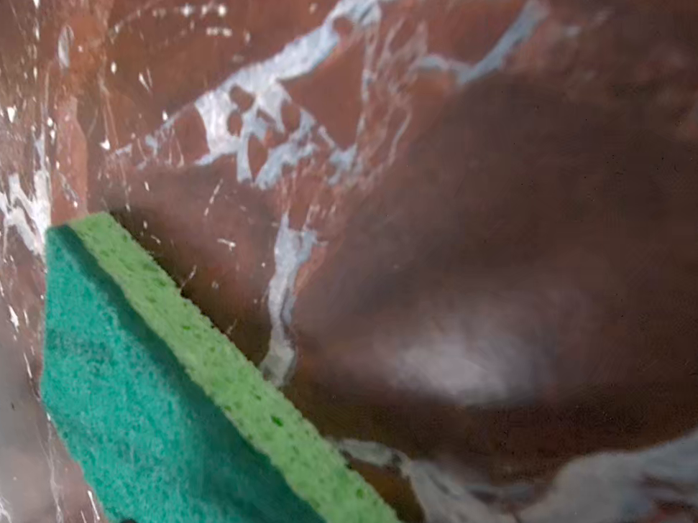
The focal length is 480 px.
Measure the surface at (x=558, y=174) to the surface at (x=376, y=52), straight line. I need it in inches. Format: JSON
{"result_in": 1.3}

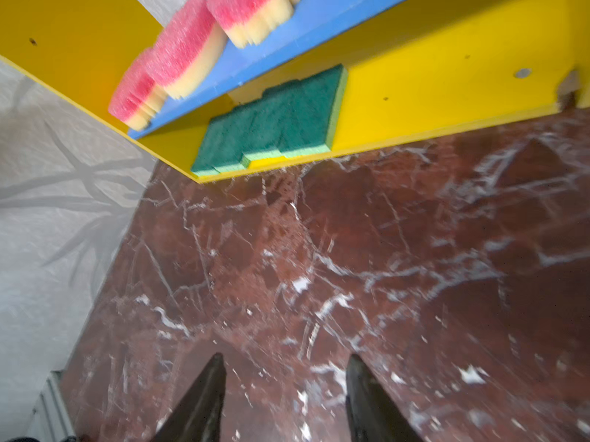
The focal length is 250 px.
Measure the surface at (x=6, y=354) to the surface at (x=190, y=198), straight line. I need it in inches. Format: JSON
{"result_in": 20.3}

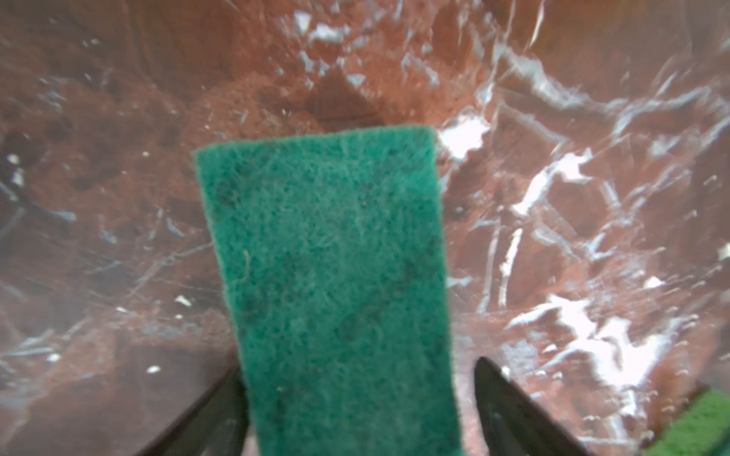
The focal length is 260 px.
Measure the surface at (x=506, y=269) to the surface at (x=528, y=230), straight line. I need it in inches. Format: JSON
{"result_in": 0.7}

